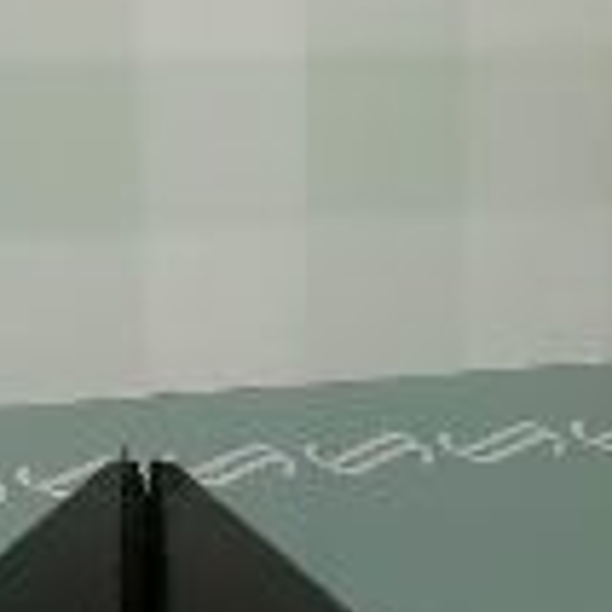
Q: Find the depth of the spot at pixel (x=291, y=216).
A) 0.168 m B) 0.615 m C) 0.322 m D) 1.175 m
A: C
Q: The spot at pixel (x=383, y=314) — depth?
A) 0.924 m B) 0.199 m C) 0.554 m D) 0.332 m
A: D
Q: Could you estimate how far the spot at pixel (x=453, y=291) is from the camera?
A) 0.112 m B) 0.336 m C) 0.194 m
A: B
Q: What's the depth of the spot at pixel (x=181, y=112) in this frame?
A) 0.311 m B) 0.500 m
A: A
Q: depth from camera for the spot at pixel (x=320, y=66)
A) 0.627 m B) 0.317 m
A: B
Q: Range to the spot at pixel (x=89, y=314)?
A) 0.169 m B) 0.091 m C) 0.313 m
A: C
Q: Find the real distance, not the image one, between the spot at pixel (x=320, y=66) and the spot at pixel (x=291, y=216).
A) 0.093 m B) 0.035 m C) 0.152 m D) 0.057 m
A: B
